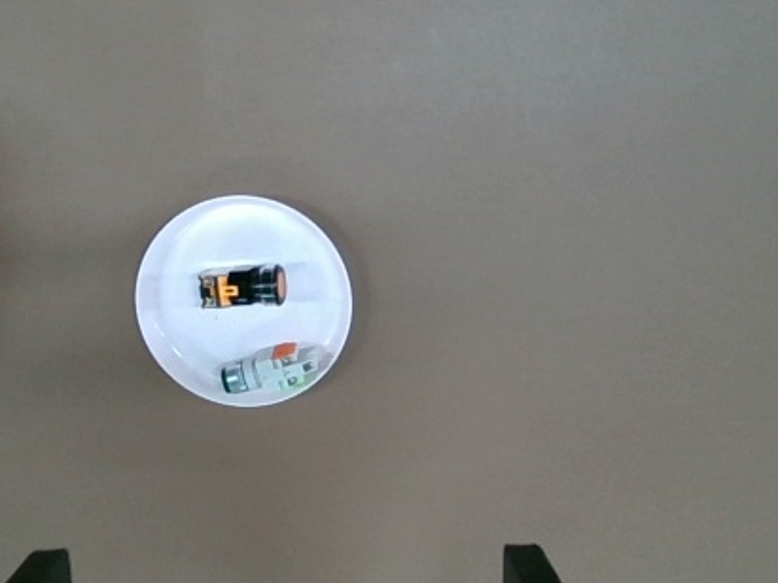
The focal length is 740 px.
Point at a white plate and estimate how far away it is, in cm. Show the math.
Location: (173, 339)
Edge pixels: (135, 300), (353, 300)
Size in pixels = 353 − 135 = 218 px
Real size ≈ 18.6 cm
Distance = focal length × real size ÷ size in pixels = 740 × 18.6 ÷ 218 = 63.1 cm
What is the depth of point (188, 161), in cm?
61.6
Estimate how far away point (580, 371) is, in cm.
64.3
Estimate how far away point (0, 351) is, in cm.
66.0
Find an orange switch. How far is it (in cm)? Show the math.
Location: (241, 288)
Edge pixels: (199, 289), (286, 284)
Size in pixels = √((286 − 199)² + (289 − 284)²) = 87 px
Real size ≈ 7.5 cm
Distance = focal length × real size ÷ size in pixels = 740 × 7.5 ÷ 87 = 63.8 cm
